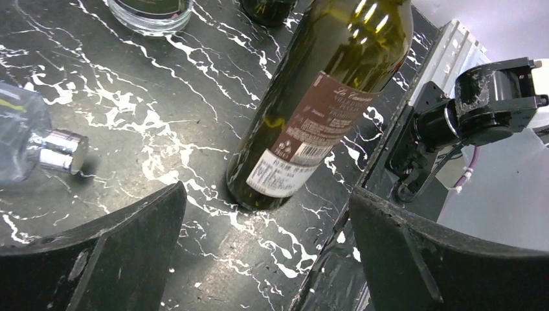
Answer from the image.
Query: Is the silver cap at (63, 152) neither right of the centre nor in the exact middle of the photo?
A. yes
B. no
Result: A
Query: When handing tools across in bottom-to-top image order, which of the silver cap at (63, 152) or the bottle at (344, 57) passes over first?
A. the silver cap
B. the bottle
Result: A
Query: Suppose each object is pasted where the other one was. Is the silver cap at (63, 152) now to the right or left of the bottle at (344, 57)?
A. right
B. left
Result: A
